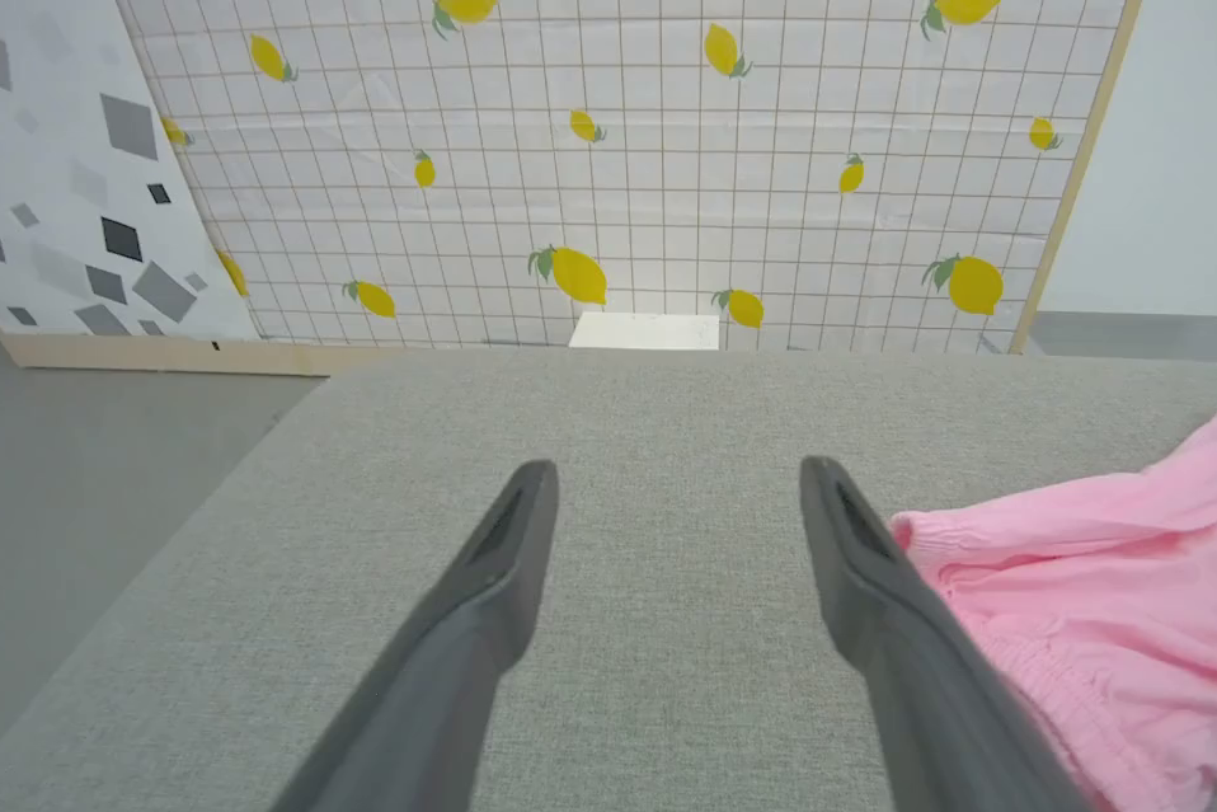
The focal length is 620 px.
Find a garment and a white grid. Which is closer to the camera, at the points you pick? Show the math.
Garment: pixel (1211, 601), depth ≈ 23.2 cm
White grid: pixel (698, 201), depth ≈ 87.0 cm
Depths: 23.2 < 87.0
Answer: garment
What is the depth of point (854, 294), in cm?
93.5
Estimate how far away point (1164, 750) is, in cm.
18.4
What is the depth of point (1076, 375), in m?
0.427
